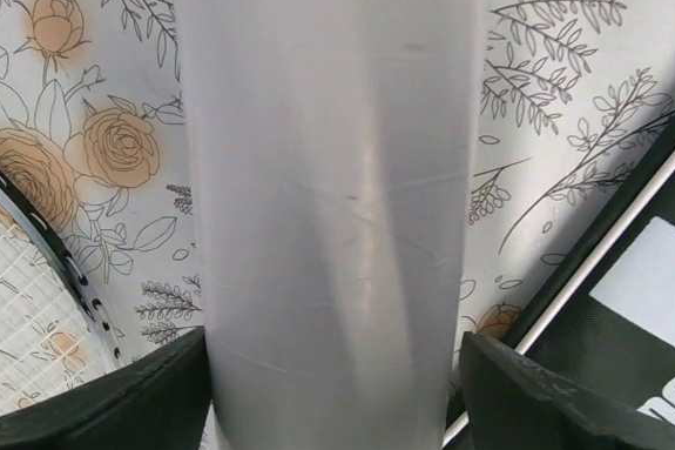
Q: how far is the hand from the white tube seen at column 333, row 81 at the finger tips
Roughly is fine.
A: Roughly 8 cm.
